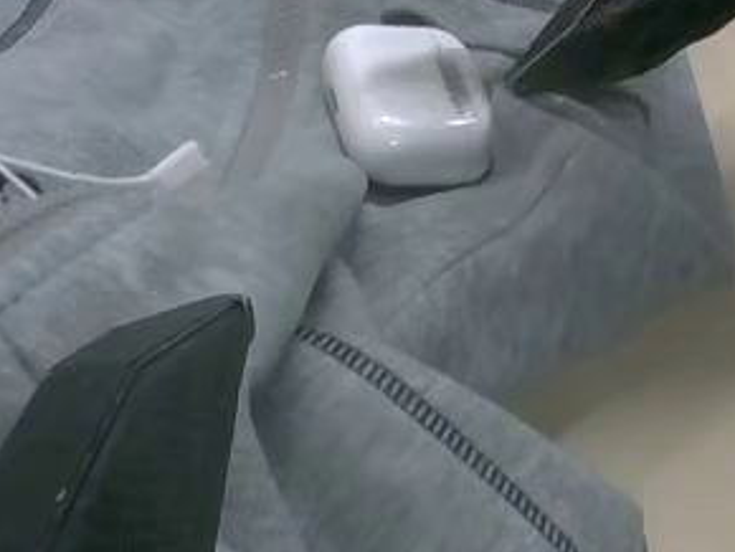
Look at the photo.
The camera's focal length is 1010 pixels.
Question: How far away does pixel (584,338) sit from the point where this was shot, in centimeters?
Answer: About 23.0 cm.

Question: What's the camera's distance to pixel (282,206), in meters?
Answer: About 0.202 m.

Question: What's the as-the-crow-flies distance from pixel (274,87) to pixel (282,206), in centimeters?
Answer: About 7.5 cm.

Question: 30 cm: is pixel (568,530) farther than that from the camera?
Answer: No.

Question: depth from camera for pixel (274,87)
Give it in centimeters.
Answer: About 26.7 cm.

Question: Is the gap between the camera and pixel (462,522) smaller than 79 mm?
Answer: No.

